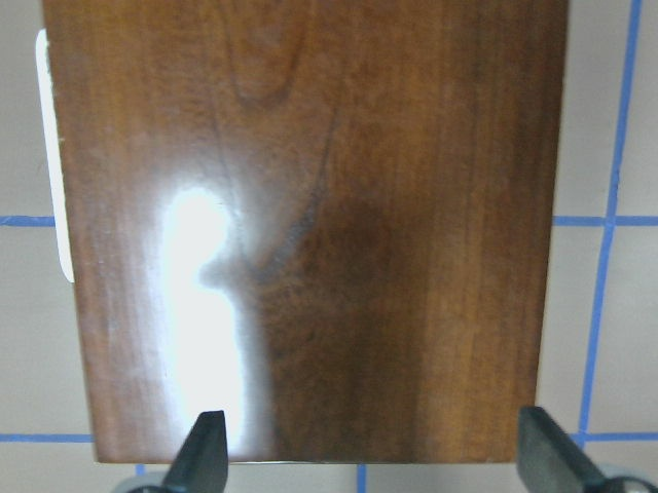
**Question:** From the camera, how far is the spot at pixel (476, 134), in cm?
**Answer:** Roughly 24.6 cm

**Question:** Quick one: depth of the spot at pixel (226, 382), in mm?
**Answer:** Roughly 272 mm

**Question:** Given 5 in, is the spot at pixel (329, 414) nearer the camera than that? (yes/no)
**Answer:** No

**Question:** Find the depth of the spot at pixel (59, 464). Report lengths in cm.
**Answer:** Roughly 51.7 cm

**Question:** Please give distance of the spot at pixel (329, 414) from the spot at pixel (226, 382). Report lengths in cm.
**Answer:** Roughly 6.2 cm

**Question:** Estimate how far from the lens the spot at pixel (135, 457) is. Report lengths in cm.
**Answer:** Roughly 27.9 cm

